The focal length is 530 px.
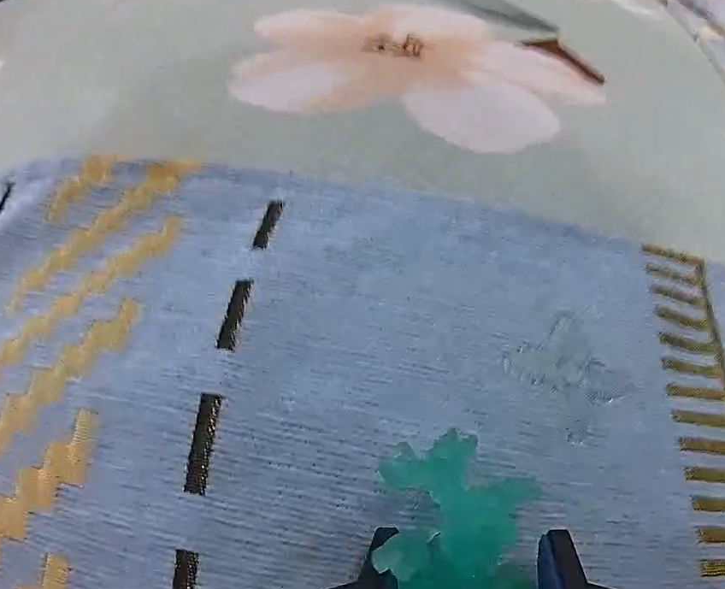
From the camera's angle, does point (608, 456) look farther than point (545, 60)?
No

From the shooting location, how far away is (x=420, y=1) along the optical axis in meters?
0.364

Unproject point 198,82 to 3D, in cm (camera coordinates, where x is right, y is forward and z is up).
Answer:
(-9.0, 25.6, 11.5)

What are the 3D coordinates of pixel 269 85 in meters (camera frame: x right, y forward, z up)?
(-0.050, 0.253, 0.108)

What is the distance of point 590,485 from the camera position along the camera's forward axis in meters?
0.128

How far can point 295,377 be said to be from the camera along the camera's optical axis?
14.4 centimetres

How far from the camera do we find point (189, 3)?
345 mm

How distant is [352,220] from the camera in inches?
7.36

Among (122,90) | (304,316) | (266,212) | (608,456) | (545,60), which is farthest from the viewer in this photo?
(545,60)

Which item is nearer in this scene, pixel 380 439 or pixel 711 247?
pixel 380 439

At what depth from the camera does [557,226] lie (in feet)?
0.643

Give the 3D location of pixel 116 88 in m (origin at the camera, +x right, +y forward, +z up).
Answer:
(-0.138, 0.254, 0.119)

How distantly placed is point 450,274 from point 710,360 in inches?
3.97

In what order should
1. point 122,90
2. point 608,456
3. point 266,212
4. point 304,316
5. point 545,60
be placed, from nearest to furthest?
point 608,456 < point 304,316 < point 266,212 < point 122,90 < point 545,60

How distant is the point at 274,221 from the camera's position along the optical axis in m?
0.184

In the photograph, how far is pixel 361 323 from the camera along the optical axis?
0.157m

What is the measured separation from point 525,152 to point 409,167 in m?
0.059

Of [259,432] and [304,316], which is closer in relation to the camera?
[259,432]

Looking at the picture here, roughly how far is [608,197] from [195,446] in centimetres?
19.3

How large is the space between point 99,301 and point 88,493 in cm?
6.4

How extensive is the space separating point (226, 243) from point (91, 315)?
0.051m

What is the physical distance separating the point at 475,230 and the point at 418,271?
32 mm

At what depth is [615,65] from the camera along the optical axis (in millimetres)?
335
